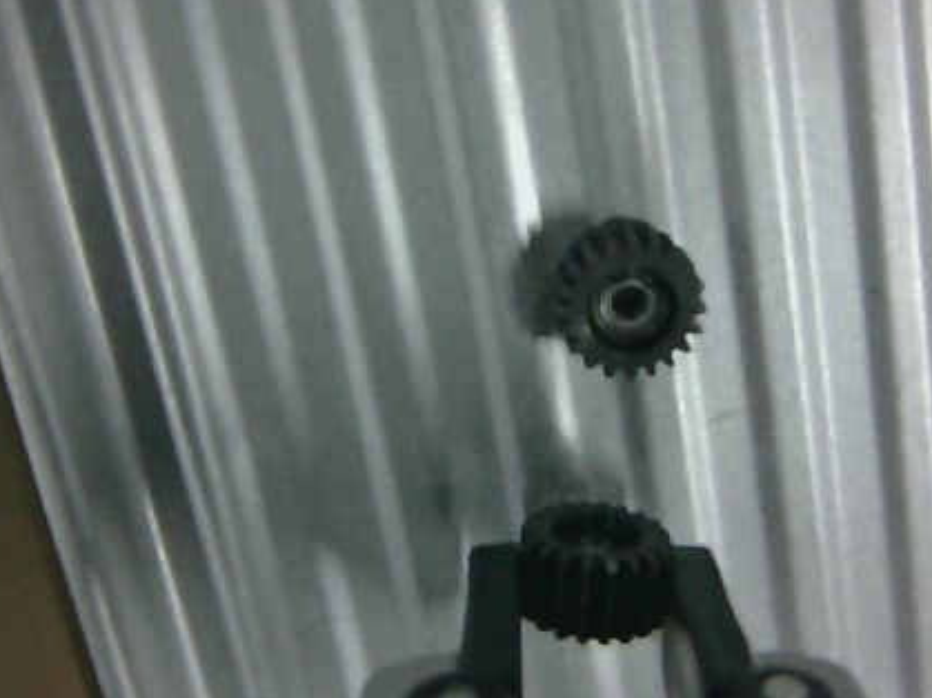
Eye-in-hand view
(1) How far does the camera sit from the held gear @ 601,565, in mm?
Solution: 139
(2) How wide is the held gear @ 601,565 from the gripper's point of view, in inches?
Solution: 0.9
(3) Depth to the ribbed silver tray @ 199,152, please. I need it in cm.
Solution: 15.0
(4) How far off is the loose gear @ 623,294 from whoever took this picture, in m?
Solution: 0.151
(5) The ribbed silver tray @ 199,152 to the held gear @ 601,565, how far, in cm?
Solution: 8.1
